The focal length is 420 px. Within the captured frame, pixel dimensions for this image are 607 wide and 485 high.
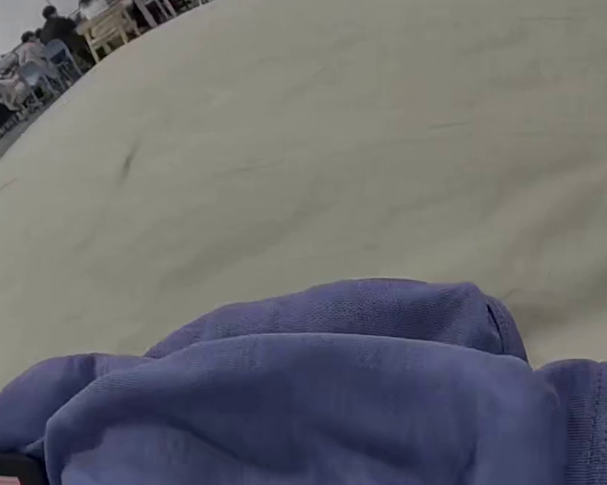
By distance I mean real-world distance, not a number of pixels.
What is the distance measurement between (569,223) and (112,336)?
9.87 inches

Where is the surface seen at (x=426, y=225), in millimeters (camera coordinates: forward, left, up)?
(198, -58, 10)

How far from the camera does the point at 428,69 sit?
320mm

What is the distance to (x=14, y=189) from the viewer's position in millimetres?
616

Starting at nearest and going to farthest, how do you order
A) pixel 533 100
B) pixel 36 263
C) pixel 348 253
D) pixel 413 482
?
pixel 413 482 → pixel 348 253 → pixel 533 100 → pixel 36 263

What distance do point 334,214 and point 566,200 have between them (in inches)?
4.69

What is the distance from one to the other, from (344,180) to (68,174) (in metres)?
0.410

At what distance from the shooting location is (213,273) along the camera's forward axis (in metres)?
0.230

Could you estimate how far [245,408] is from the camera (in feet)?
0.533

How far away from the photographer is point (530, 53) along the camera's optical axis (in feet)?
0.983

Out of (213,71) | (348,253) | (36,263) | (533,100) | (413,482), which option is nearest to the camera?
(413,482)

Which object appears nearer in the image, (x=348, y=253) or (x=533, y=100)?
(x=348, y=253)

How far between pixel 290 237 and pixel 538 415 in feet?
0.490

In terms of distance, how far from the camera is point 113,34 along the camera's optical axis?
4620mm

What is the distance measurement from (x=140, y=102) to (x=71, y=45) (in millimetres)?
5761

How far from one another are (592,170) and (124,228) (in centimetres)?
31.5

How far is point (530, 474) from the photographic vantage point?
118mm

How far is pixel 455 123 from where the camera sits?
25.2 cm

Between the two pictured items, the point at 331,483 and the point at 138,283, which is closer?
the point at 331,483

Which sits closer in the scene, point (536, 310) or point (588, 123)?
point (536, 310)

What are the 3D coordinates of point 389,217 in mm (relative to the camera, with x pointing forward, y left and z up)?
(211, -43, 13)

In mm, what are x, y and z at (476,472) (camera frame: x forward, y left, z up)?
(129, -66, -82)

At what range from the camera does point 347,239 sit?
0.209 metres
